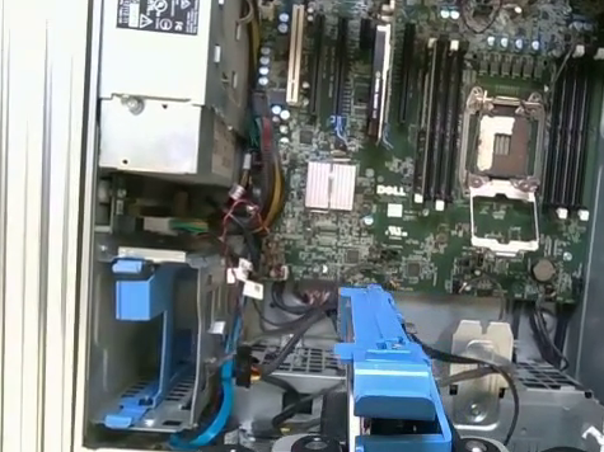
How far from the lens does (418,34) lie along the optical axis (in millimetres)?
471

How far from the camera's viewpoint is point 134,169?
33.4cm

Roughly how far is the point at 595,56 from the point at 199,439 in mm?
472

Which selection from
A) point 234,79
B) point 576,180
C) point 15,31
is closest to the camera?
point 234,79

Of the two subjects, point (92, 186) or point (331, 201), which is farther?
point (331, 201)

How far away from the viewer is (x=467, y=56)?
0.469m

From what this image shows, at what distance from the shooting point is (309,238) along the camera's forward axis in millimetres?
480

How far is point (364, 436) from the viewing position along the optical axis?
0.110m

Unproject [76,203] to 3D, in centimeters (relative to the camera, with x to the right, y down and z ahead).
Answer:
(-14.3, -1.4, 33.2)

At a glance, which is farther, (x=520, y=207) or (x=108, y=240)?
(x=520, y=207)

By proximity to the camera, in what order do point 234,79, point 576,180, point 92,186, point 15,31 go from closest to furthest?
point 92,186 → point 234,79 → point 576,180 → point 15,31

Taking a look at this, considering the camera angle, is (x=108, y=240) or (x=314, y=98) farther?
(x=314, y=98)

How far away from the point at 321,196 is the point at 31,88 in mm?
302

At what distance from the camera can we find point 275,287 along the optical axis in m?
0.484

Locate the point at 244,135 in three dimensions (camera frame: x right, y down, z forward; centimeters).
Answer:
(-5.1, -8.1, 46.4)

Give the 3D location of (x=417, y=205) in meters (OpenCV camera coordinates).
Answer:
(0.110, -0.020, 0.473)

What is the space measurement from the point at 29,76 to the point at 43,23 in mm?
52

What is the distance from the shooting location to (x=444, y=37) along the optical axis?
0.457 meters

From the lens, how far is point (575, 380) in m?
0.421

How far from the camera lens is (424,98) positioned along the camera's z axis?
470 mm

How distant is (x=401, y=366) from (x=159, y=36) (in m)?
0.284

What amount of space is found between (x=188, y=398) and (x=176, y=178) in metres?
0.170

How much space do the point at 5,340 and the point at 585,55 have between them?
2.067ft
